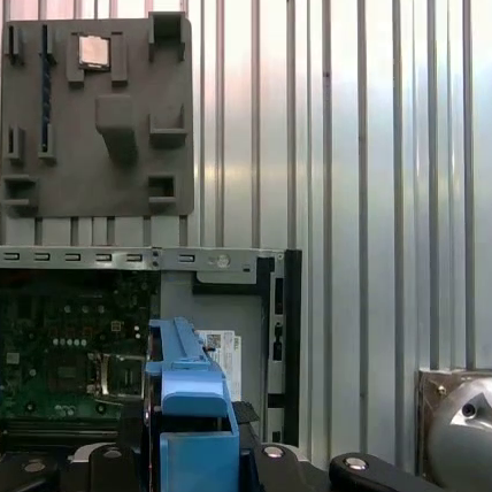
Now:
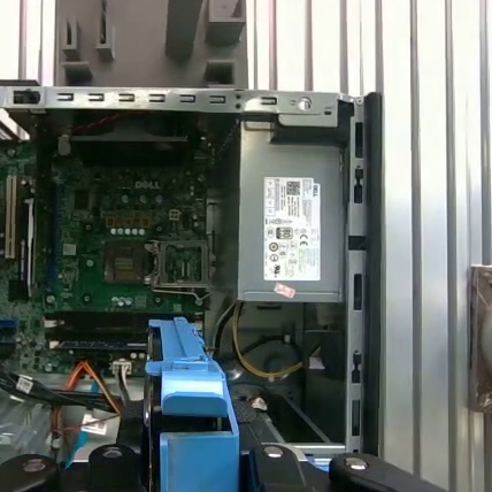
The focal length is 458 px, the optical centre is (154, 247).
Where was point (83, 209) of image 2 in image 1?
[26, 318]
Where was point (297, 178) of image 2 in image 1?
[217, 332]
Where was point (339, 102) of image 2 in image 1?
[258, 259]
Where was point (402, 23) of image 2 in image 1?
[351, 123]
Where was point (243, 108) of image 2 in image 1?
[160, 266]
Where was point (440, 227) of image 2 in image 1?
[388, 329]
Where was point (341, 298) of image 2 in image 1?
hidden
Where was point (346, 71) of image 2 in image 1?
[294, 176]
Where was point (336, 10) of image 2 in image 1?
[284, 110]
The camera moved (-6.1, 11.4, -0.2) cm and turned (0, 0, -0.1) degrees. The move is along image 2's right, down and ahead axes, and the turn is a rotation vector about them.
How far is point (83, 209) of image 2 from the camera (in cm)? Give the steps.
Match in image 1: (26, 318)
Lens distortion: small
With the camera's turn undone = (26, 318) rotated by (0, 0, 0.1) degrees = (26, 318)
Disparity in y = 318 - 209 = 109 px
Pixels from centre = 318 - 247 = 71 px
Depth = (focal length · move down - pixels from centre · move ahead) / disparity = (458 · 11.4 - 71 · (-0.2)) / 109 = (5221.2 - (-14.2)) / 109 = 5235.4 / 109 = 48.0 cm
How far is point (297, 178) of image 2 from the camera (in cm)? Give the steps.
Match in image 1: (217, 332)
Lens distortion: small
With the camera's turn undone = (217, 332) rotated by (0, 0, 0.1) degrees = (217, 332)
Disparity in y = 332 - 178 = 154 px
Pixels from centre = 332 - 247 = 85 px
Depth = (focal length · move down - pixels from centre · move ahead) / disparity = (458 · 11.4 - 85 · (-0.2)) / 154 = (5221.2 - (-17)) / 154 = 5238.2 / 154 = 34.0 cm
